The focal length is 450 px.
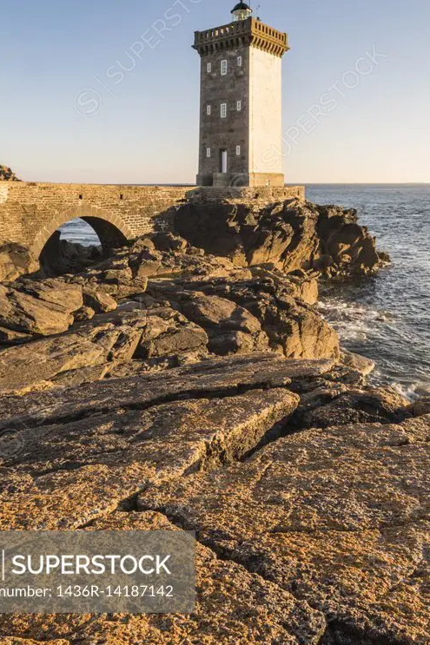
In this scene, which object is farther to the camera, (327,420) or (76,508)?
(327,420)

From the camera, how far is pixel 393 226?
77.5 metres

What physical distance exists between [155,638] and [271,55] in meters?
43.3

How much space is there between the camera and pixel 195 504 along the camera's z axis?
4881 millimetres

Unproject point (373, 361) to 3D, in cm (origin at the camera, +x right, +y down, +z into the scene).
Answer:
(685, 166, 1948)

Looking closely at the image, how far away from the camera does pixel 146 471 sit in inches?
213

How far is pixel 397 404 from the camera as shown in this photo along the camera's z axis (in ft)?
24.4

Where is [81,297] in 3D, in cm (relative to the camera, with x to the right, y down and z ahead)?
(-453, -89, 1567)

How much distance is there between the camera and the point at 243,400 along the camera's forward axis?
7301 mm

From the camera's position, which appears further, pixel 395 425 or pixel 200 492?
pixel 395 425

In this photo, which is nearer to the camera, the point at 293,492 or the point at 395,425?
the point at 293,492

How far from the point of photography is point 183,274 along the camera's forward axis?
24913 mm

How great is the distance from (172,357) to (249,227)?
25236 millimetres

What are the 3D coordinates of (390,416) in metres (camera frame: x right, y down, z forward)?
(2.80, 1.48, 7.21)

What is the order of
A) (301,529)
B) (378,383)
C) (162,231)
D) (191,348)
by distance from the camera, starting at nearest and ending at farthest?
(301,529), (191,348), (378,383), (162,231)

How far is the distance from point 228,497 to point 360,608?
1776mm

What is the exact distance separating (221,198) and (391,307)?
16695 millimetres

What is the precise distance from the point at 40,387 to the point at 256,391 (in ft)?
16.1

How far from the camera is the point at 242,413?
6.79 meters

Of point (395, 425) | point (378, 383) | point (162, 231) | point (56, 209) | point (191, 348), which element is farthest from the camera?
point (162, 231)

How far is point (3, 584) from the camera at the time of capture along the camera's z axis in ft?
13.0

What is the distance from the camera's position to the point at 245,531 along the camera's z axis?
442 cm

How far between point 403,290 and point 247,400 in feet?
94.5
